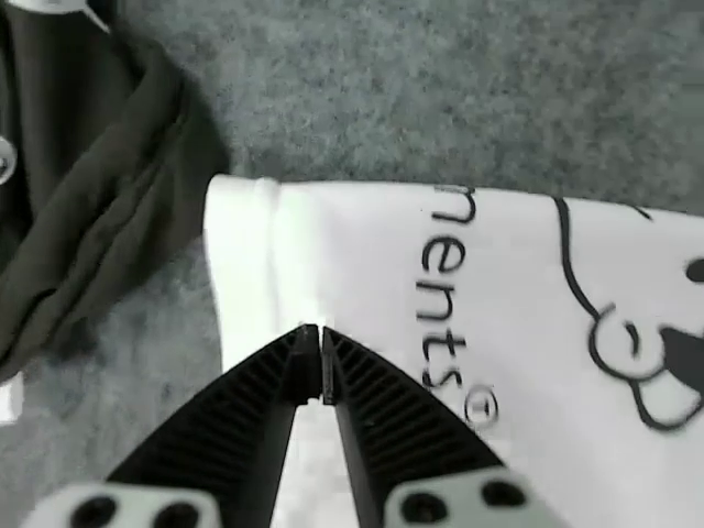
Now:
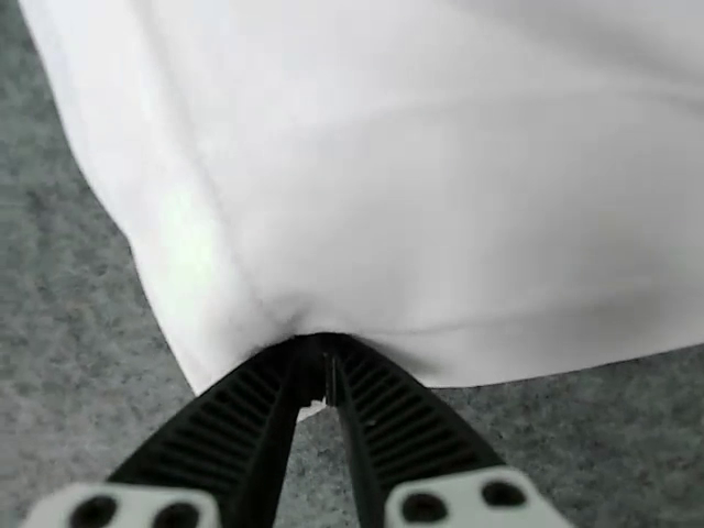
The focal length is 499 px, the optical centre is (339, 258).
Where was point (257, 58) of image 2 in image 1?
hidden
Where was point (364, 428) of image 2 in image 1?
on the gripper
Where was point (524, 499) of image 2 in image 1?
on the gripper
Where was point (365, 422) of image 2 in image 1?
on the gripper
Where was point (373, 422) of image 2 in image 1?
on the gripper
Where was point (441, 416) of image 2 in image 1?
on the gripper
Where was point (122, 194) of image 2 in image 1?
hidden
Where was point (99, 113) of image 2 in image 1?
hidden
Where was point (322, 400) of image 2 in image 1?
on the gripper
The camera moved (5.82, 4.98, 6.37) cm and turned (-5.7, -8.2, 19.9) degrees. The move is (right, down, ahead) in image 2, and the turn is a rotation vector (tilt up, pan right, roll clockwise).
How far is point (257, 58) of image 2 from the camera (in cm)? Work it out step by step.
Same point in image 1: hidden, so can't triangulate
Depth ≈ 9.6 cm
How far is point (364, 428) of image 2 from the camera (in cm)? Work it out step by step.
Same point in image 1: it moves with the camera, so can't triangulate
Depth ≈ 9.1 cm
